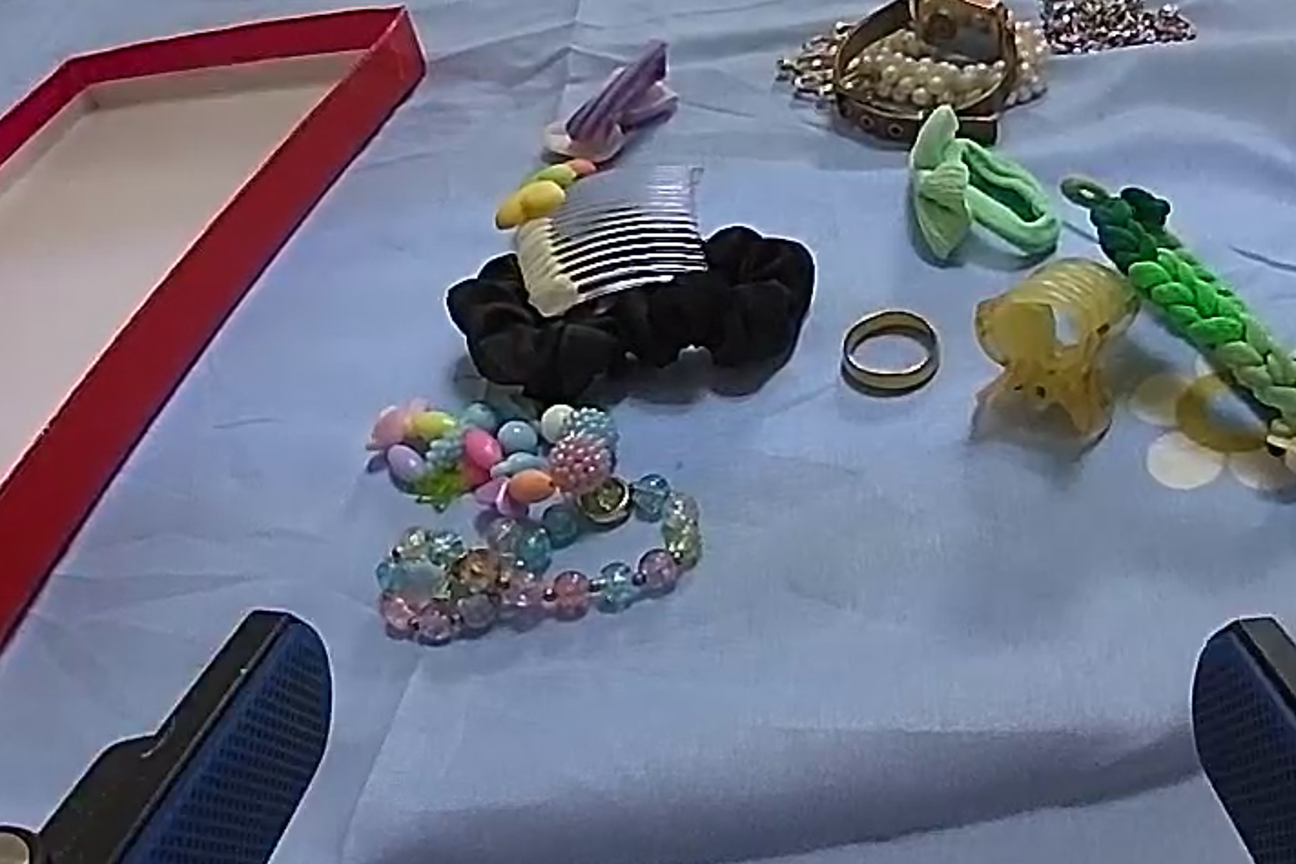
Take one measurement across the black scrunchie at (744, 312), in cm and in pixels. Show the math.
Physical size ≈ 8.4 cm
Opposite edges: (466, 339), (809, 295)
Apparent size = √((809 - 466)² + (339 - 295)²) = 346 px
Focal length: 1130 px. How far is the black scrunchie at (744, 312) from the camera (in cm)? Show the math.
Depth = focal length · physical size / apparent size = 1130 · 8.4 / 346 = 27.4 cm
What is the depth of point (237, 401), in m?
0.29
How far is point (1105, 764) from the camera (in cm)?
17.4
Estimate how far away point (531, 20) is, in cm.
44.3
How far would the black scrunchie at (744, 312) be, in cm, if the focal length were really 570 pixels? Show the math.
Depth = focal length · physical size / apparent size = 570 · 8.4 / 346 = 13.8 cm
